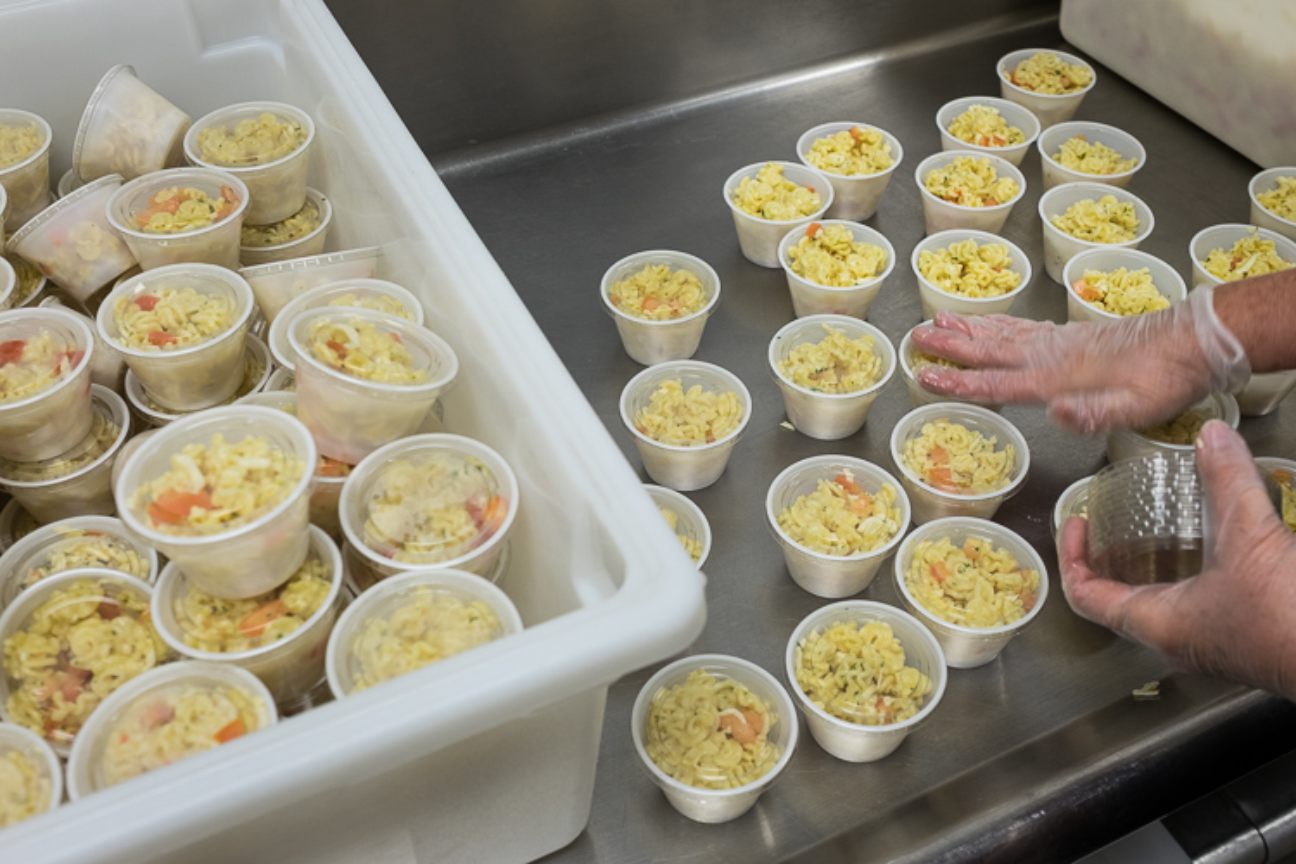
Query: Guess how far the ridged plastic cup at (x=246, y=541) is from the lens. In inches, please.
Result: 22.5 in
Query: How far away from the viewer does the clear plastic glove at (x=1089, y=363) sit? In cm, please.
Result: 80.2 cm
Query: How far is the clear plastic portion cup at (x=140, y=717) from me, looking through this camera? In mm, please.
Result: 565 mm
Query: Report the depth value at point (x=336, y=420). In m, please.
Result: 0.630 m
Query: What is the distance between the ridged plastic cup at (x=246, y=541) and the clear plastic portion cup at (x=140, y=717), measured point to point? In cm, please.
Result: 7.4 cm
